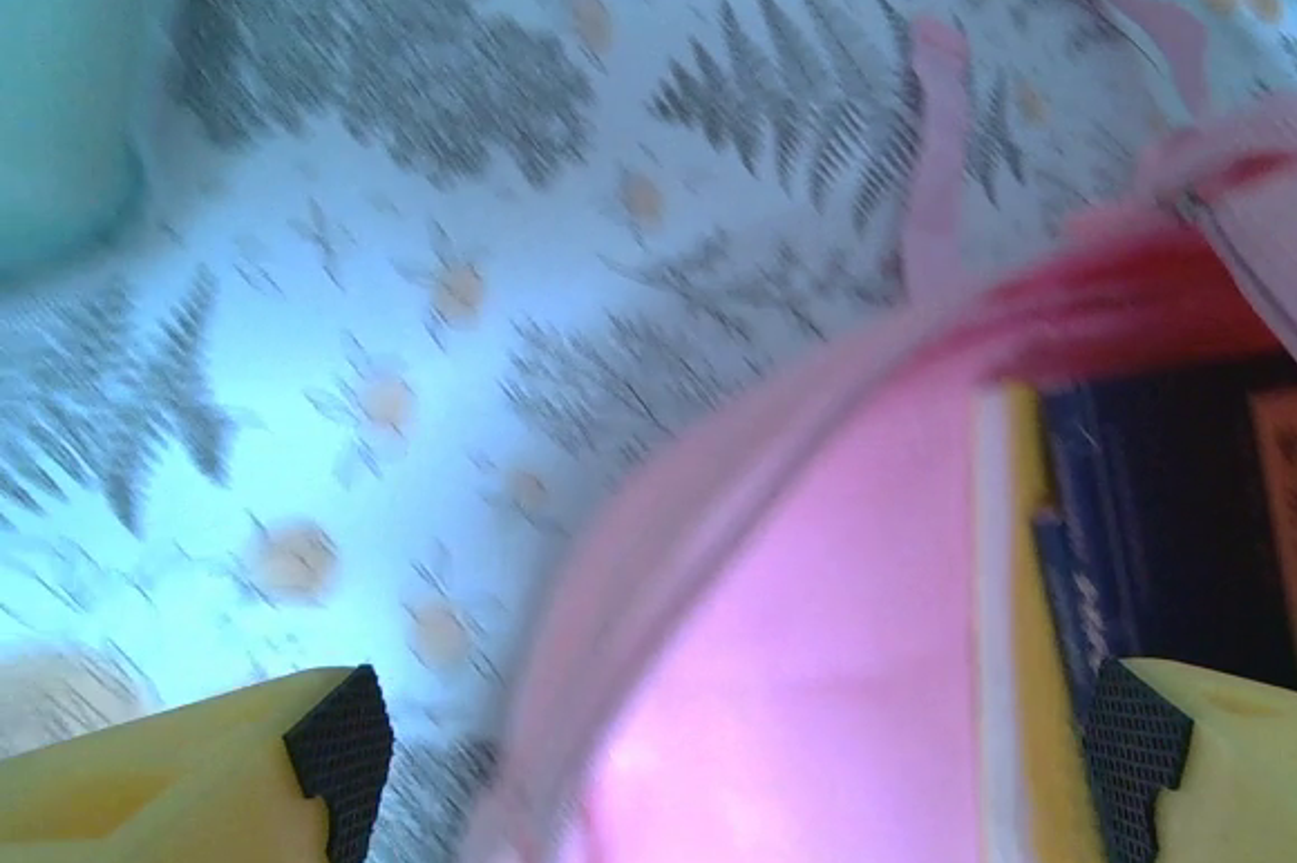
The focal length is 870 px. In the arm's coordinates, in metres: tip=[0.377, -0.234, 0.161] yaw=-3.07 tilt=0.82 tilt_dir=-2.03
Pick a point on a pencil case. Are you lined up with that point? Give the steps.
Pencil case: at (79, 45)
Where the gripper would land if it went straight down: (461, 639)
Error right in the image ≈ -0.086 m
Error up in the image ≈ 0.113 m
Image right, in the arm's axes = (cos(yaw), sin(yaw)) = (cos(-3.07), sin(-3.07)) = (-0.997, -0.072)
Image up, in the arm's axes = (-sin(yaw), cos(yaw)) = (0.072, -0.997)
Move = error right × image right + error up × image up = -0.086 × (-0.997, -0.072) + 0.113 × (0.072, -0.997) = (0.094, -0.106) m
Target = tip + move = (0.377, -0.234) + (0.094, -0.106) = (0.471, -0.340) m
Length of the move = √(0.094² + (-0.106)²) = 0.142 m
Lined up (within 0.02 m)? 0.142 ≥ 0.02, so no
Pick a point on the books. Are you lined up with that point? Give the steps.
Books: at (1163, 539)
Where the gripper would land if it went straight down: (461, 639)
Error right in the image ≈ 0.177 m
Error up in the image ≈ 0.023 m
Image right, in the arm's axes = (cos(yaw), sin(yaw)) = (cos(-3.07), sin(-3.07)) = (-0.997, -0.072)
Image up, in the arm's axes = (-sin(yaw), cos(yaw)) = (0.072, -0.997)
Move = error right × image right + error up × image up = 0.177 × (-0.997, -0.072) + 0.023 × (0.072, -0.997) = (-0.175, -0.036) m
Target = tip + move = (0.377, -0.234) + (-0.175, -0.036) = (0.202, -0.270) m
Length of the move = √((-0.175)² + (-0.036)²) = 0.179 m
Lined up (within 0.02 m)? 0.179 ≥ 0.02, so no
